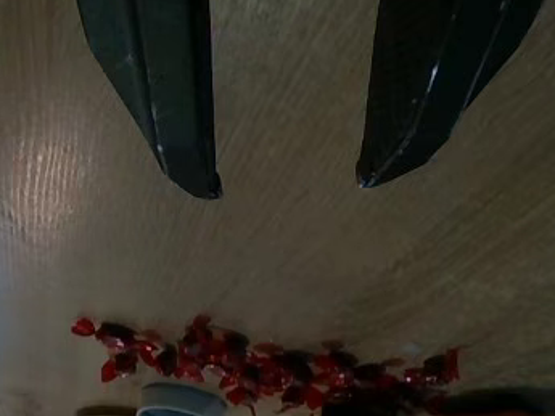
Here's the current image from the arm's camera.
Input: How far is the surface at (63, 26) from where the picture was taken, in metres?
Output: 0.219 metres.
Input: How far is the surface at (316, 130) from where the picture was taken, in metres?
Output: 0.244 metres.
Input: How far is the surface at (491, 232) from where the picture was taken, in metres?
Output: 0.283 metres.
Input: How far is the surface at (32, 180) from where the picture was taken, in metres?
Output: 0.298 metres.
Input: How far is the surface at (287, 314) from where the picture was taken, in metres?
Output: 0.380 metres.
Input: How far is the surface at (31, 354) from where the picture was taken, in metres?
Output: 0.513 metres.
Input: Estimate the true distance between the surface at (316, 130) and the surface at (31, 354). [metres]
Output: 0.374 metres.
